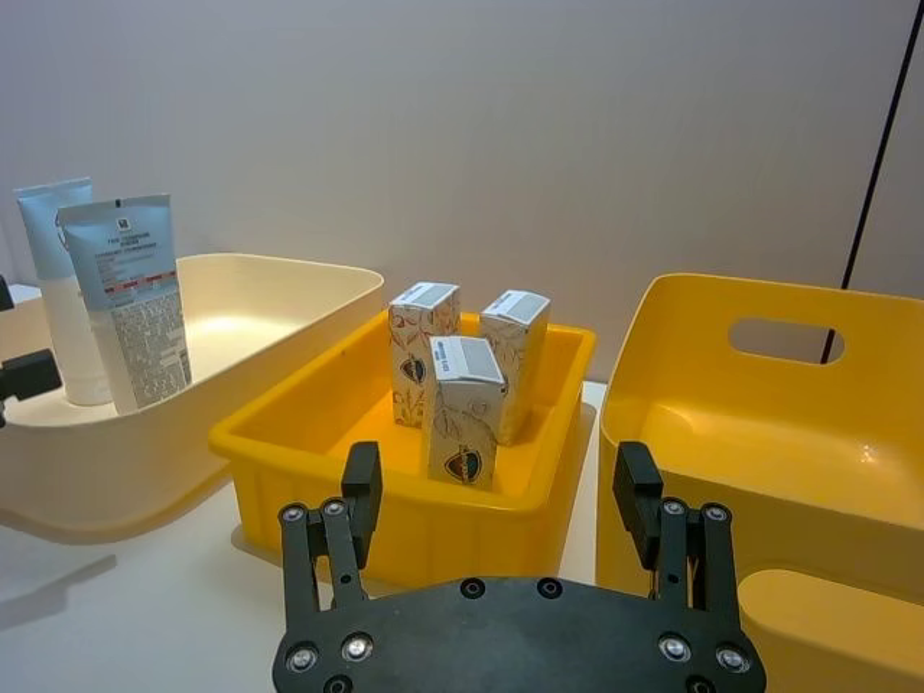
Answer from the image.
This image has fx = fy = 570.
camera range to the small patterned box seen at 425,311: 0.397m.
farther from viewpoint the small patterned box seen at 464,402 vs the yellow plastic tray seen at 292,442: The yellow plastic tray.
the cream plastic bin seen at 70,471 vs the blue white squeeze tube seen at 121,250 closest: The cream plastic bin.
